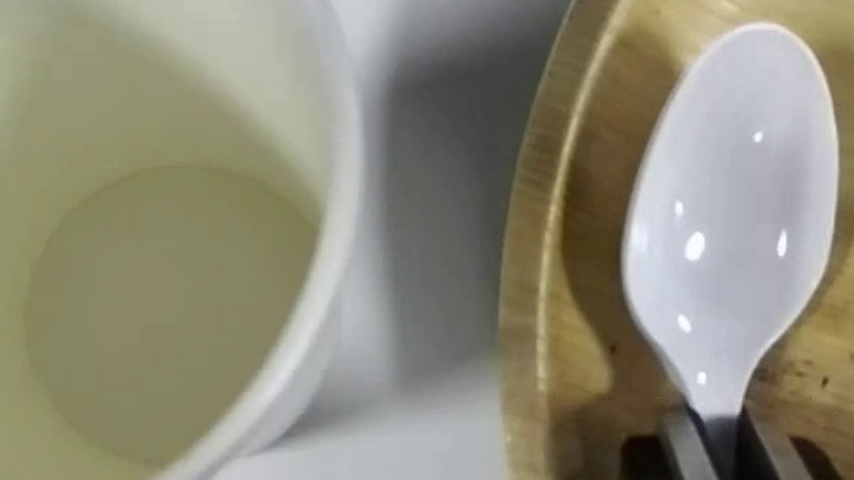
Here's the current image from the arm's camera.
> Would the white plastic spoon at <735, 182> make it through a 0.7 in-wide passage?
No.
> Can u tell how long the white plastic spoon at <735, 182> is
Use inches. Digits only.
2
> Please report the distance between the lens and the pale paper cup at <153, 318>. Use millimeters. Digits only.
168
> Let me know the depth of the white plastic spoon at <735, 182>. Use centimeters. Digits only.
16
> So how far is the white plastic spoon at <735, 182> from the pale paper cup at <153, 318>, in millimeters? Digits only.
103
